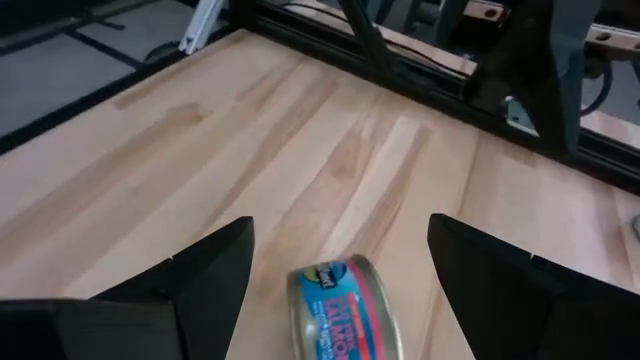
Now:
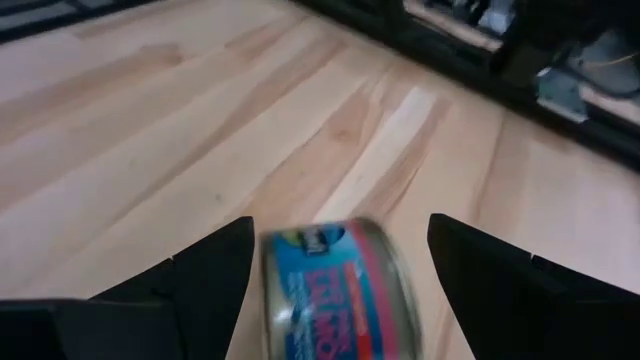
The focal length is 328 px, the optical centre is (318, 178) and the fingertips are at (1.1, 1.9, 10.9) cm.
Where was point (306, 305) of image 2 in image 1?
[325, 322]
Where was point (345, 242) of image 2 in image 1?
[347, 277]
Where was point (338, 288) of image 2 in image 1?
[345, 310]
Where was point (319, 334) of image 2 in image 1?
[334, 342]
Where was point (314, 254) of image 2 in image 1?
[328, 287]
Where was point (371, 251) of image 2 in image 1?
[364, 282]
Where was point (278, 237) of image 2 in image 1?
[302, 274]
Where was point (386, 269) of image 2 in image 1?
[375, 294]
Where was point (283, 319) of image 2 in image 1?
[310, 331]
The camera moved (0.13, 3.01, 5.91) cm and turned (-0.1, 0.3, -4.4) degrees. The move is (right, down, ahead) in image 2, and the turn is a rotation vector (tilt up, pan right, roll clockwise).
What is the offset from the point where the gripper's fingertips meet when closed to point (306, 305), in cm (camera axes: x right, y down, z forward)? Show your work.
Same point in image 1: (325, 322)
Lens distortion: small, but there's too little parallax to triangulate reliably
Depth by eye ≈ 9.7 cm
Right of the camera = (x − centre x) × depth ÷ focal length = (306 − 318) × 9.7 ÷ 328 = -0.4 cm
Down from the camera = (y − centre y) × depth ÷ focal length = (305 − 178) × 9.7 ÷ 328 = 3.8 cm
Offset = (right, down, depth) − fingertips = (-0.4, 3.8, 9.7) − (1.1, 1.9, 10.9) = (-1.5, 1.9, -1.2) cm
Would the fingertips close on that exact spot? maybe
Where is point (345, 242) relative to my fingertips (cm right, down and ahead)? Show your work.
Same point in image 1: (347, 277)
Lens distortion: small
Corrected for the turn = (347, 277) rotated by (0.1, -0.3, 4.4) degrees = (338, 278)
Parallax in y = 278 − 242 = 36 px
Pixels from centre = 278 − 178 = 100 px
Depth = (focal length × move down − pixels from centre × move ahead) ÷ parallax = (328 × 3.01 − 100 × 5.91) ÷ 36 = (987.28 − 591) ÷ 36 = 396.28 ÷ 36 = 11.0 cm
Right of the camera = (x − centre x) × depth ÷ focal length = (345 − 318) × 11.0 ÷ 328 = 0.9 cm
Down from the camera = (y − centre y) × depth ÷ focal length = (242 − 178) × 11.0 ÷ 328 = 2.1 cm
Offset = (right, down, depth) − fingertips = (0.9, 2.1, 11.0) − (1.1, 1.9, 10.9) = (-0.2, 0.2, 0.1) cm
Would the fingertips close on that exact spot? yes
